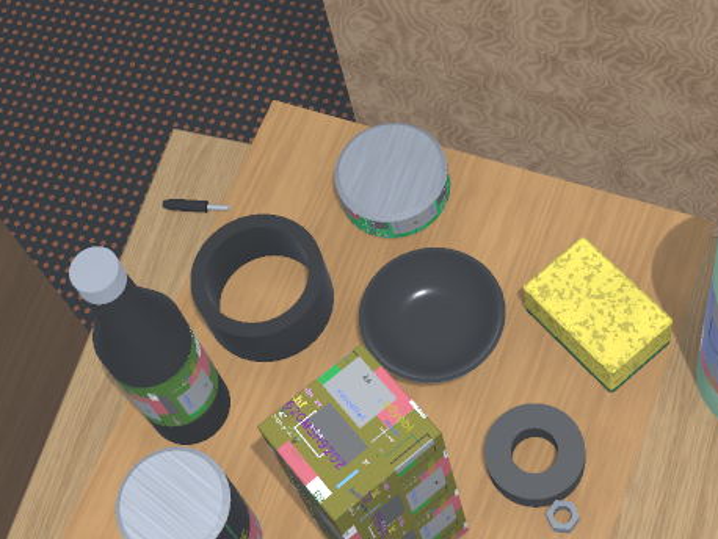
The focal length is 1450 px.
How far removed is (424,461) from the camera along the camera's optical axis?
2.694 feet

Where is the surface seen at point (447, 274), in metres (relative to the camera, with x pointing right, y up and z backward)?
(0.065, -0.004, -1.057)

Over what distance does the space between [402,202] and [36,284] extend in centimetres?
68.3

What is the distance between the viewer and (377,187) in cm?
107.1

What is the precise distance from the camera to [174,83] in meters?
2.261

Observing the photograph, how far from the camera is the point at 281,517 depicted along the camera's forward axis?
100.9 centimetres

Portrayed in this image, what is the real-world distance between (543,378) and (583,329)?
0.054 metres

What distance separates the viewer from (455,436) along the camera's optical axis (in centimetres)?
101.7

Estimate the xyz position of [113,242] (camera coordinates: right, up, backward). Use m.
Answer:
(-0.365, 0.041, -2.153)

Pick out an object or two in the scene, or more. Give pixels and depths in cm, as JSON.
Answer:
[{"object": "nut", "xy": [555, 510], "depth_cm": 97.7}, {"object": "bottle", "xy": [151, 351], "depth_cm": 90.9}]

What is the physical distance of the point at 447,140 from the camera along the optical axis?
66.27 inches

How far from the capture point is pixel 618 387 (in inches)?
39.88

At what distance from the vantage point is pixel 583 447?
0.980m

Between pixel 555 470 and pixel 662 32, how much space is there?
1.816 feet
